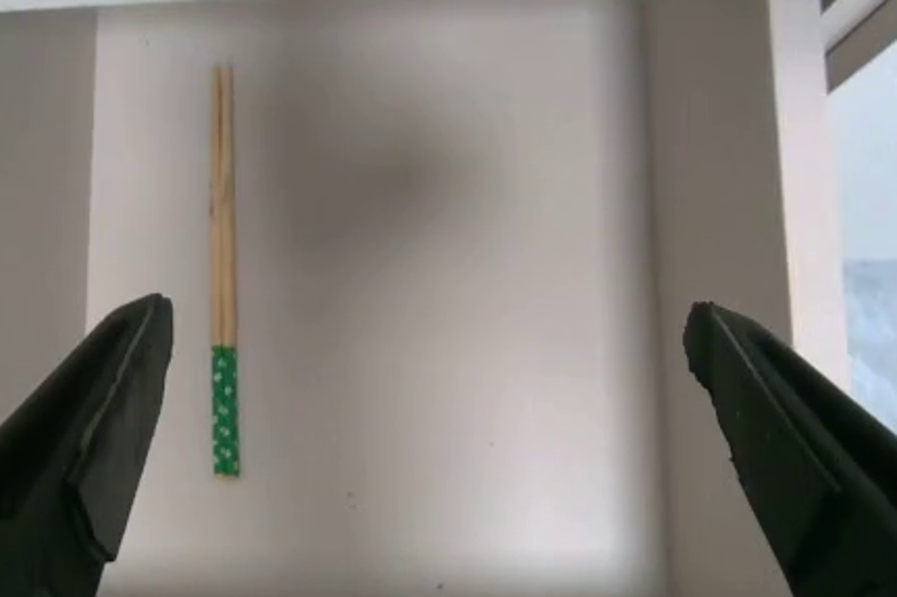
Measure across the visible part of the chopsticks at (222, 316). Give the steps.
Physical span ≈ 25.1 cm
Opposite edges: (217, 67), (226, 477)
Span in the image = √((226 - 217)² + (477 - 67)²) = 410 px
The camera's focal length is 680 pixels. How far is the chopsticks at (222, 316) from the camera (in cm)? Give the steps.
Depth = focal length × physical span / span in the image = 680 × 25.1 / 410 = 41.6 cm
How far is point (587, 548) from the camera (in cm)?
36.8
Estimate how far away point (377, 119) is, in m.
0.416
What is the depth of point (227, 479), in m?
0.393
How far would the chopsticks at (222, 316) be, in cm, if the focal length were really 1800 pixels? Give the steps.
Depth = focal length × physical span / span in the image = 1800 × 25.1 / 410 = 110.2 cm
